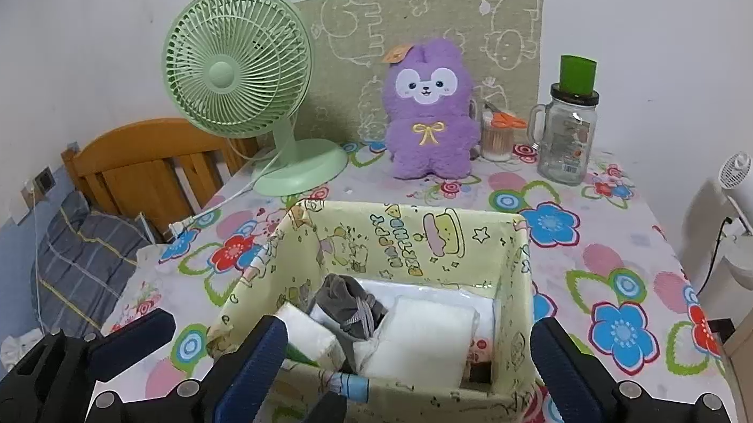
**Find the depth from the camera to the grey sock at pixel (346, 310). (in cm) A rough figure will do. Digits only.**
24

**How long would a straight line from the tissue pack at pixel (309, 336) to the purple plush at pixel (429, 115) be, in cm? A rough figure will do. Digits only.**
35

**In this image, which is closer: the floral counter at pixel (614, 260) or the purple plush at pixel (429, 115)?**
floral counter

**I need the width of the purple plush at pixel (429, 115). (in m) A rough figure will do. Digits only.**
0.13

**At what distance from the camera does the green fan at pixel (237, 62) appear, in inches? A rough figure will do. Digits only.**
12

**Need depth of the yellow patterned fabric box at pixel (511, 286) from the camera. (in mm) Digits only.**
217

